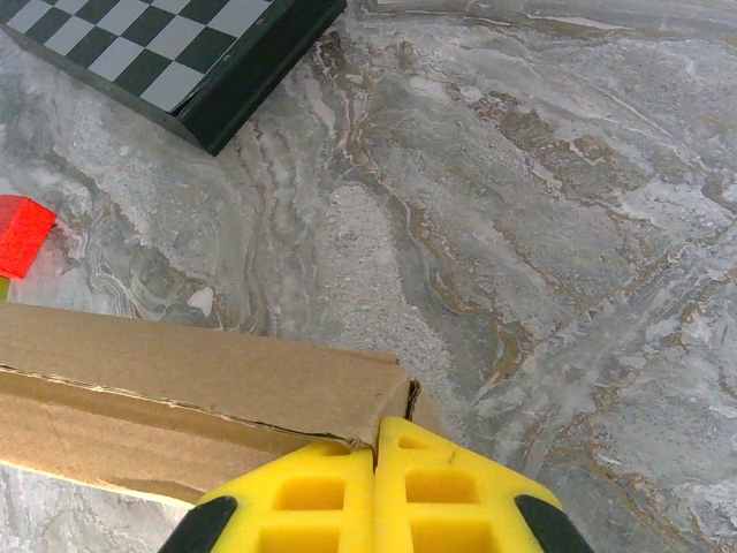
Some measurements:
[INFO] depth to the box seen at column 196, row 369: 99 millimeters
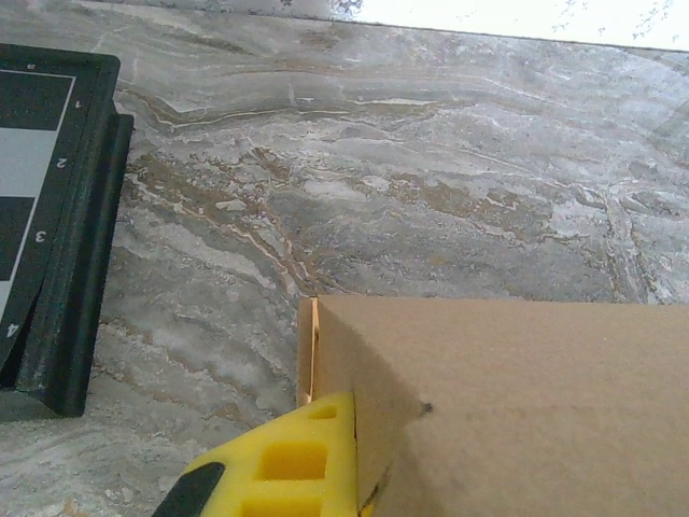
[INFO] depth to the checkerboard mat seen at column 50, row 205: 172 millimeters
